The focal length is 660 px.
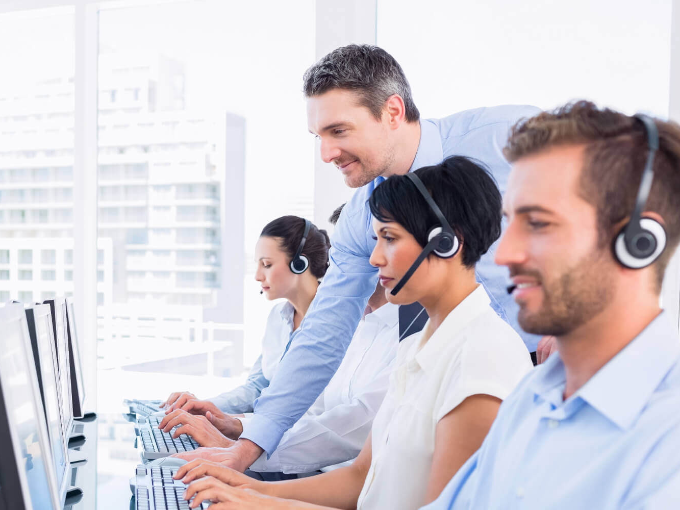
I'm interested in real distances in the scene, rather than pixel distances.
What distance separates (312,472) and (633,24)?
2.39 meters

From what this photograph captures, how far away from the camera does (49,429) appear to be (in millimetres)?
1215

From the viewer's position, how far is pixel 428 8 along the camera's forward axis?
3252mm

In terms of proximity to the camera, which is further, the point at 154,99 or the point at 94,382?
the point at 154,99

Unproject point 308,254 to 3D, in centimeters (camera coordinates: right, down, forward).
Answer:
(-12, 0, 258)

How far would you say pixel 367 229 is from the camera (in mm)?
1681

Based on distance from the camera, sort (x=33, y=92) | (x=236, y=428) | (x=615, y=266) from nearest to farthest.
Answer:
1. (x=615, y=266)
2. (x=236, y=428)
3. (x=33, y=92)

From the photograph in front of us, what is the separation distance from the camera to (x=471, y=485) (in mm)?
905

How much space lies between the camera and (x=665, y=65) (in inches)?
112

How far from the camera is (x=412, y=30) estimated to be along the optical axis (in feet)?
10.7

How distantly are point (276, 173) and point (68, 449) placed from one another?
407cm

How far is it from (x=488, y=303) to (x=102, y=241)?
9.67 ft

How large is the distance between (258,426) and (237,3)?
5.19 m

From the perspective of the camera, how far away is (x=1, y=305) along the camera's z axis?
103 centimetres

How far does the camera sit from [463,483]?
925 mm

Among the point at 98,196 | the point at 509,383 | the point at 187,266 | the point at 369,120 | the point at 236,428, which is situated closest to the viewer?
the point at 509,383

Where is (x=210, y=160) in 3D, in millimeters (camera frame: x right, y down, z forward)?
(-1589, -1160, 7973)

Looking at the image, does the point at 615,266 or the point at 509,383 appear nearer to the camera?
the point at 615,266

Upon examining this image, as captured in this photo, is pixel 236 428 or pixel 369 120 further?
pixel 236 428

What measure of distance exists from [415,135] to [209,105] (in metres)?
6.29

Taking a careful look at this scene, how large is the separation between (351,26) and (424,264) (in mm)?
2184

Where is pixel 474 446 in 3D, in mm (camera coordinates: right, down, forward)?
(197, 284, 999)

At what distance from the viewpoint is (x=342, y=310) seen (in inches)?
69.2
